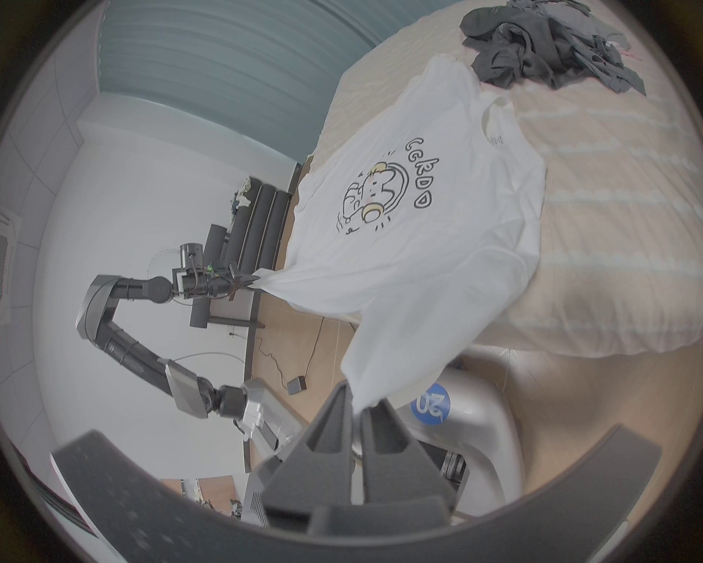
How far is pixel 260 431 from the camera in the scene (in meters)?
0.33

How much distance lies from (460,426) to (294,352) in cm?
123.3

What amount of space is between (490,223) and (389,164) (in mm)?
283

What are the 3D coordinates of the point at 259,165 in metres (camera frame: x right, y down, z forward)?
(-1.038, -1.308, 1.797)

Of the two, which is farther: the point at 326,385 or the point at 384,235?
the point at 326,385

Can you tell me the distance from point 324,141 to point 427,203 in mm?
677

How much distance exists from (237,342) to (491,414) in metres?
2.30

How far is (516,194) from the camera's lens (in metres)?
0.14

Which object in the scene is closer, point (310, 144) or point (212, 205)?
point (212, 205)

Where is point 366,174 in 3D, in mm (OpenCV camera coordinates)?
(36, -250, 402)

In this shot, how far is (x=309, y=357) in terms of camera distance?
1.18 metres

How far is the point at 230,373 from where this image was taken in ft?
5.92

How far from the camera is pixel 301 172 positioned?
212.3cm

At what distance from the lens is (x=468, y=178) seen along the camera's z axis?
0.23m

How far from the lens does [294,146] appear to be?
1.86 meters

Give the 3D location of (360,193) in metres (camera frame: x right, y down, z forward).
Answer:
(0.021, -0.202, 0.407)

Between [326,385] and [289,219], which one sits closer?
[326,385]

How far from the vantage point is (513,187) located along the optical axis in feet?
0.50

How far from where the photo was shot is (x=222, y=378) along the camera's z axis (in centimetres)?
173.7

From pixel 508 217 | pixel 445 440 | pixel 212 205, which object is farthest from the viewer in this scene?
pixel 212 205

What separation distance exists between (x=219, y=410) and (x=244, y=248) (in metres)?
1.75

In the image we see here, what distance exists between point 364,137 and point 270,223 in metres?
1.76

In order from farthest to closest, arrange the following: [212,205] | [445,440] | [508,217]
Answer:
[212,205]
[445,440]
[508,217]
